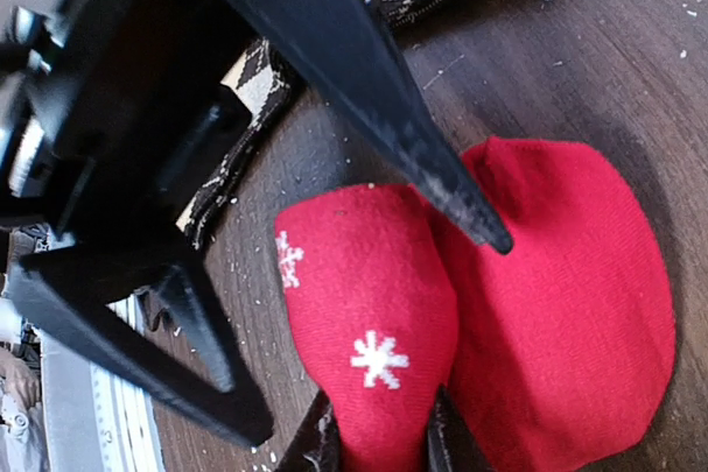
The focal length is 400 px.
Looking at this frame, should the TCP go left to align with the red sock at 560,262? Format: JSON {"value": false}
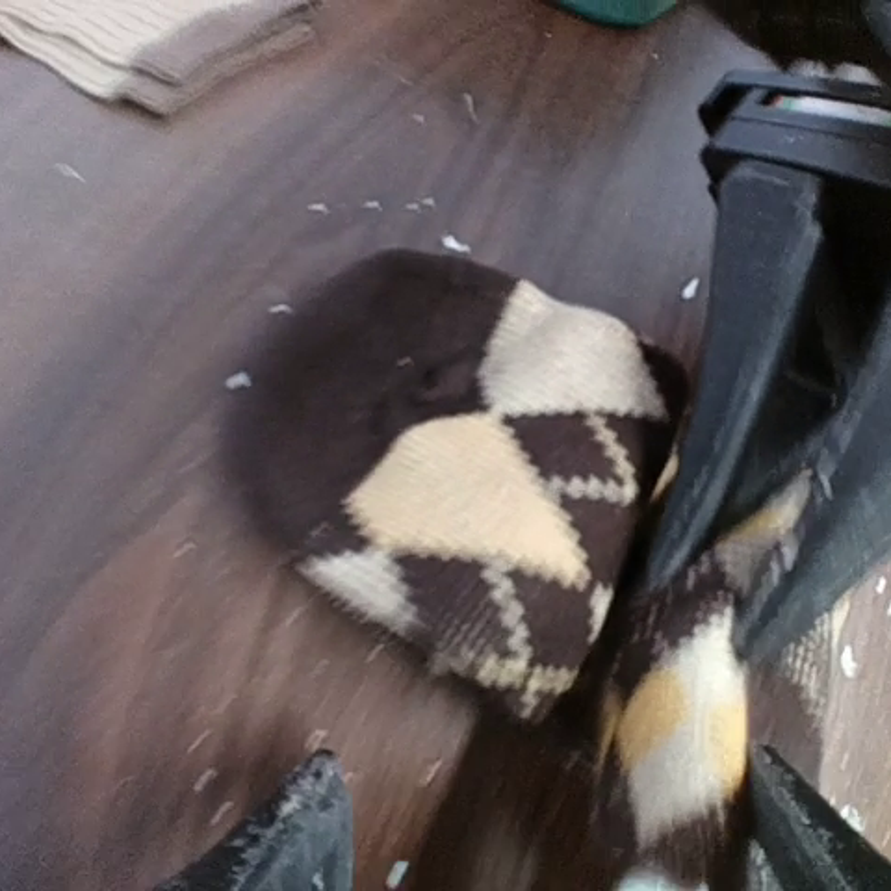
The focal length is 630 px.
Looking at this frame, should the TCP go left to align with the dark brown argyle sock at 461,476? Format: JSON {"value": true}
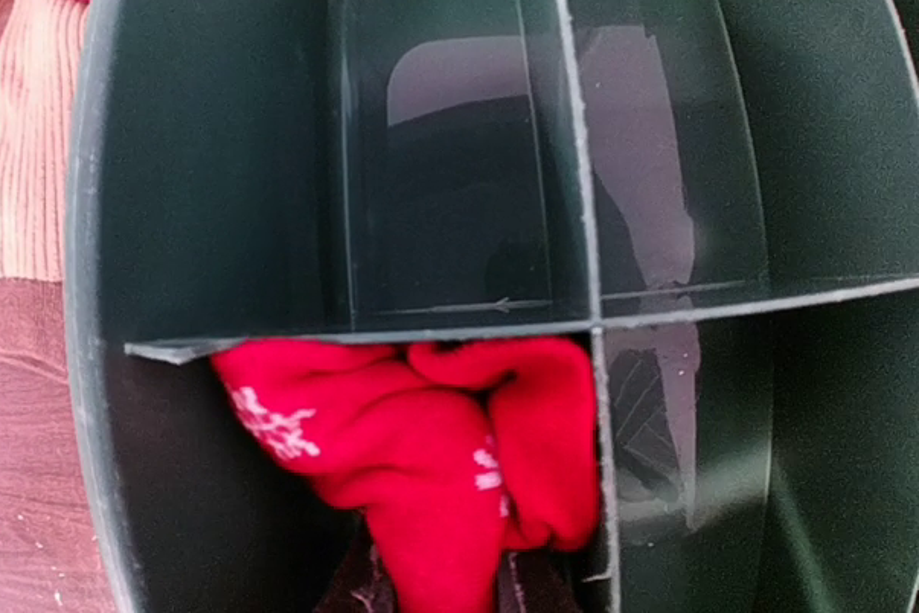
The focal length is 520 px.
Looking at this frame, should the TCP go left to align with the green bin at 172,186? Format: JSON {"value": true}
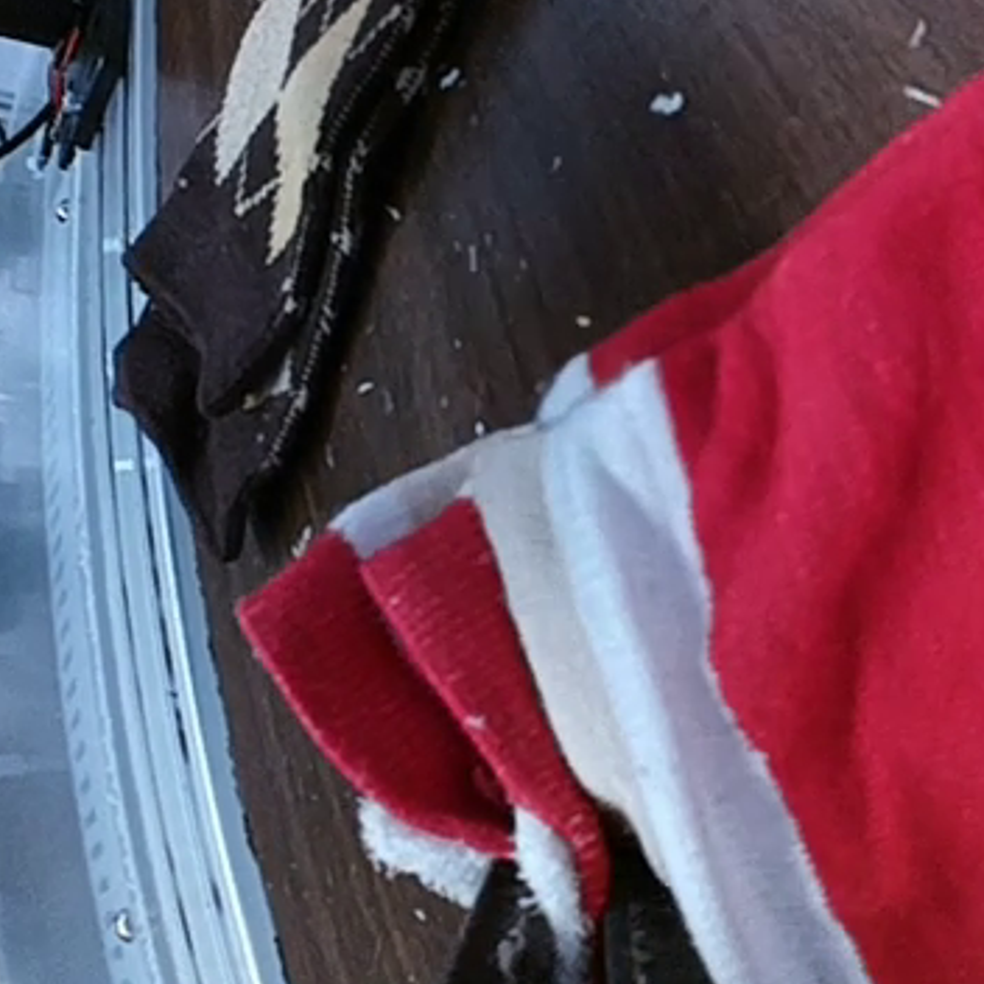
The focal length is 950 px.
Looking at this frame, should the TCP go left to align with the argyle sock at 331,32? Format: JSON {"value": true}
